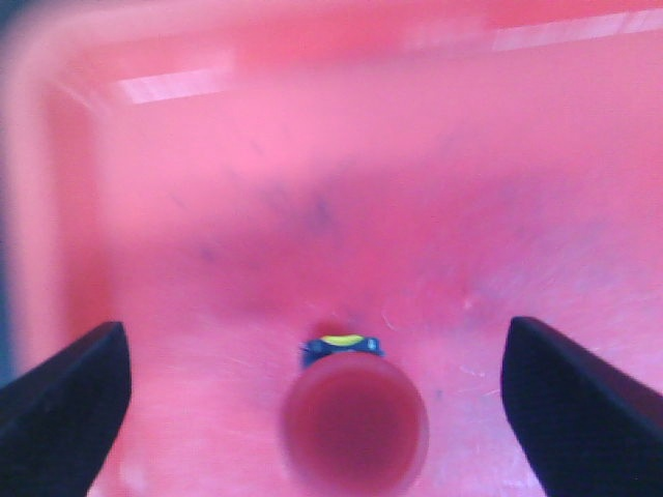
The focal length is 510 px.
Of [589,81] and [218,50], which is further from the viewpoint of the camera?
[589,81]

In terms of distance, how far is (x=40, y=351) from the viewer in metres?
0.184

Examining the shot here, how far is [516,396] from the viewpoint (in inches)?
4.14

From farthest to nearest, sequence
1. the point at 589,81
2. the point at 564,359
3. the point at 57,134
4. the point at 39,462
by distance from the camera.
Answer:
the point at 589,81 → the point at 57,134 → the point at 564,359 → the point at 39,462

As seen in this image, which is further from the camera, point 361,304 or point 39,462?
point 361,304

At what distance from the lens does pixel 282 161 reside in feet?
0.740

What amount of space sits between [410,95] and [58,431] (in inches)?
7.64

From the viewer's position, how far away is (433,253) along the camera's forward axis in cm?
22.0

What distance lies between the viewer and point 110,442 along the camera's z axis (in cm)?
10.0

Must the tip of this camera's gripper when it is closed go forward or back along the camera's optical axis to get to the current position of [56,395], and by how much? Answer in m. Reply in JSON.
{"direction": "back", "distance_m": 0.037}

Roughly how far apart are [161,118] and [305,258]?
0.087m

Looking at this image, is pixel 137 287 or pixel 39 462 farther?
pixel 137 287

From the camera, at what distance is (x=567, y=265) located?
22.1cm

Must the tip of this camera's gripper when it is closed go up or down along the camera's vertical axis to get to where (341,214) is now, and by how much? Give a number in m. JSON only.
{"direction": "up", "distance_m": 0.035}

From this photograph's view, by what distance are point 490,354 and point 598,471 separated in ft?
0.445

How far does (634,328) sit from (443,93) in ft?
0.423

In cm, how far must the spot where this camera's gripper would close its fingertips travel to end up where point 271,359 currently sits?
9.6

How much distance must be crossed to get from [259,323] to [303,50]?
0.115 meters

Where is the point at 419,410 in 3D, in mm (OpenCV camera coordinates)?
(28, 54, 150)

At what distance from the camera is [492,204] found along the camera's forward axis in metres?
0.225

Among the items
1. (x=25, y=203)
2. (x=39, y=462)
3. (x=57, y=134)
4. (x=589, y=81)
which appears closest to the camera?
(x=39, y=462)

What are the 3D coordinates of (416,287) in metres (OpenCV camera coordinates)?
(0.041, 0.026, 0.217)

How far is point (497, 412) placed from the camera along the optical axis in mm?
209

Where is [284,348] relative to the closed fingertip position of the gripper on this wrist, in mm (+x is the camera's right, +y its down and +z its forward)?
(-15, 20, 91)

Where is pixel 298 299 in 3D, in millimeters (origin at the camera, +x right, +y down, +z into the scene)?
(-9, 31, 215)

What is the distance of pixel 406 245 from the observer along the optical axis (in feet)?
0.723

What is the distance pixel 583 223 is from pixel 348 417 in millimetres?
146
